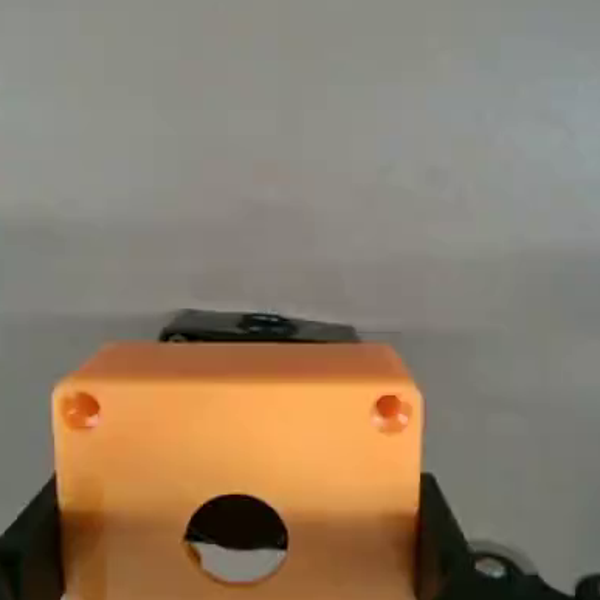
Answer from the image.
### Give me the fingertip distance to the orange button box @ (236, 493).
About 3.3 cm.

